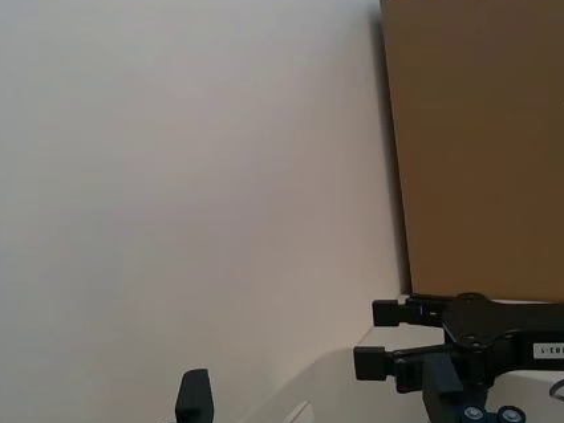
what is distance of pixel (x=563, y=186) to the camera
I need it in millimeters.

783 millimeters.

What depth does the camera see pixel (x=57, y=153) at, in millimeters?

373 millimeters.

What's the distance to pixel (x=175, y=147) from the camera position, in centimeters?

47.3 centimeters.

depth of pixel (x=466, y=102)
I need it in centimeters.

82.4 centimeters.

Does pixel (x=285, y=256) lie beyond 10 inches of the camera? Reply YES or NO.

YES.

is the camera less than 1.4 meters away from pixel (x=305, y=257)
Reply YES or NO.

YES.

